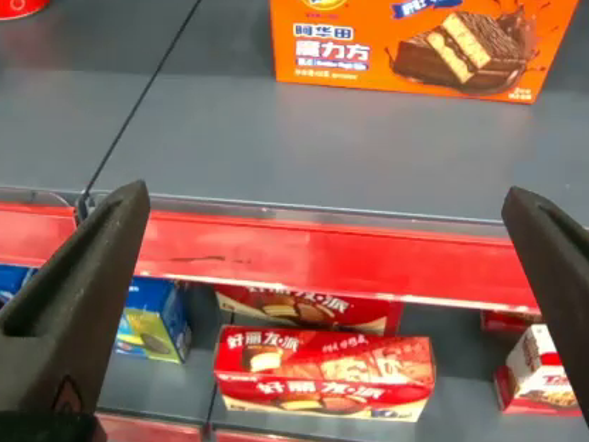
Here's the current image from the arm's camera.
the orange box @ column 421, row 29 camera range = 0.274 m
the spot at pixel column 517, row 157 z-depth = 0.264 m
larger camera distance the spot at pixel column 507, row 105 or the spot at pixel column 160, row 58 = the spot at pixel column 160, row 58
viewer distance to the spot at pixel column 408, row 122 = 0.289 m
